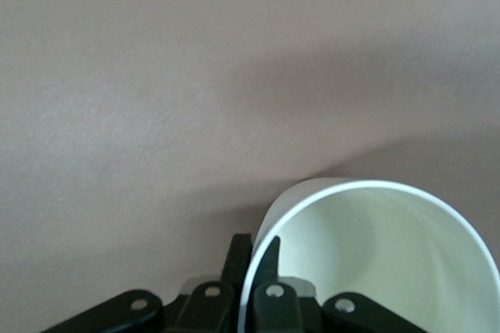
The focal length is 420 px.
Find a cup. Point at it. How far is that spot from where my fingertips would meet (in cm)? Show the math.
Where the fingertips would meet: pixel (254, 275), depth ≈ 16.4 cm
Cup: pixel (382, 241), depth ≈ 18.7 cm
Ahead = object depth − fingertip depth = 18.7 − 16.4 = 2.3 cm
Right of the fingertips ≈ 5.5 cm
Down from the fingertips ≈ -0.7 cm
Distance = √(ahead² + right² + down²) = √(2.3² + 5.5² + (-0.7)²) = 6.0 cm
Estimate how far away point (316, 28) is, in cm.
20.0
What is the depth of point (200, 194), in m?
0.201
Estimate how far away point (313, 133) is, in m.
0.201
